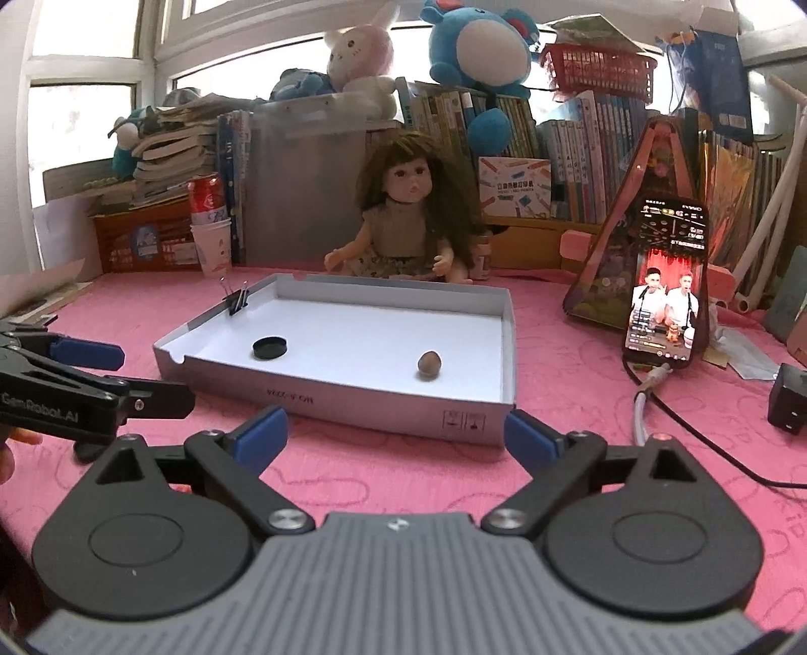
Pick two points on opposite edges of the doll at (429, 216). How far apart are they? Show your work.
Real size ≈ 19.4 cm
Opposite edges: (357, 198), (484, 230)
Apparent size = sqrt((484 - 357)^2 + (230 - 198)^2) = 131 px
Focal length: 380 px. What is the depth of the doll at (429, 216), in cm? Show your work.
Depth = focal length * real size / apparent size = 380 * 19.4 / 131 = 56.3 cm
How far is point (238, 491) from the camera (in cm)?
6.3
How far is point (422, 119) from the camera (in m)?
0.59
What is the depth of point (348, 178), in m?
0.60
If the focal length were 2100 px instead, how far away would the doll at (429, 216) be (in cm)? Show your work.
Depth = focal length * real size / apparent size = 2100 * 19.4 / 131 = 311.0 cm
